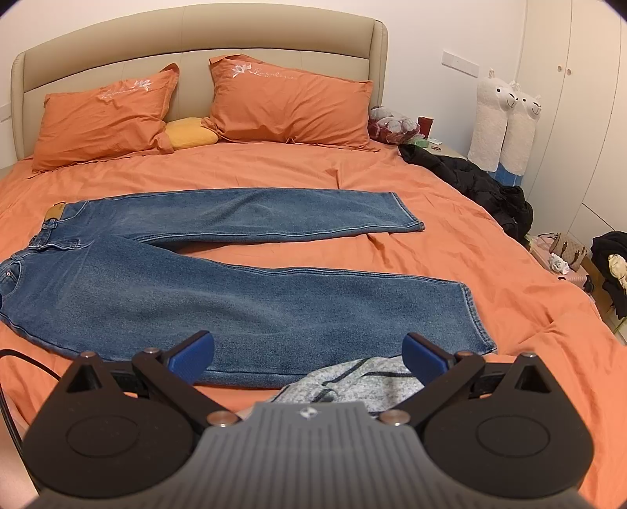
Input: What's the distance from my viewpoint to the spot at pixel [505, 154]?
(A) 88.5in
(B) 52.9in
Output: (B) 52.9in
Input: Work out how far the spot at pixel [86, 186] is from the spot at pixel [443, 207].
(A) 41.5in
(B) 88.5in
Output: (A) 41.5in
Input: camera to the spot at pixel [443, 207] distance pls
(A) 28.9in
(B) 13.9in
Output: (A) 28.9in
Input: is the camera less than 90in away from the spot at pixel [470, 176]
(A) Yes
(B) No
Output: (A) Yes
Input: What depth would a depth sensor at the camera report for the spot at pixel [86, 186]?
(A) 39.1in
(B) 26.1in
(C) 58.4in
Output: (B) 26.1in
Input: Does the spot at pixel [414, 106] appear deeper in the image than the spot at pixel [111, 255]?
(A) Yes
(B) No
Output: (A) Yes
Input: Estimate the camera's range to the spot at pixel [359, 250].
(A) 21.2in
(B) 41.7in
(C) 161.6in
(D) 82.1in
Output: (A) 21.2in
